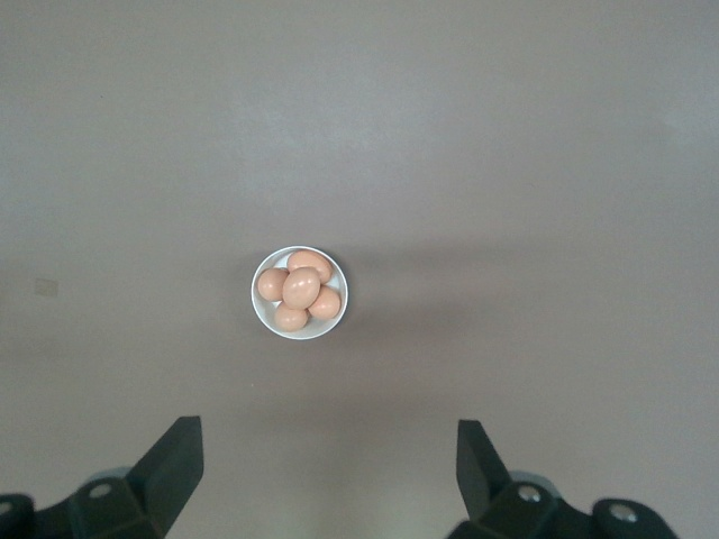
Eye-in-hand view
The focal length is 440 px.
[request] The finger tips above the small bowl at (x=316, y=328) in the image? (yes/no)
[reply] no
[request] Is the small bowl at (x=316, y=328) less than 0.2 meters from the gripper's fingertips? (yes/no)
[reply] no
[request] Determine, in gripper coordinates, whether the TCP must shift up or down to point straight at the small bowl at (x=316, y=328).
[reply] down
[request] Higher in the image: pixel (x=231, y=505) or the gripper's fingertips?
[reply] the gripper's fingertips
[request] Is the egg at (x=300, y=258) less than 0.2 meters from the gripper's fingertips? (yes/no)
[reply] no
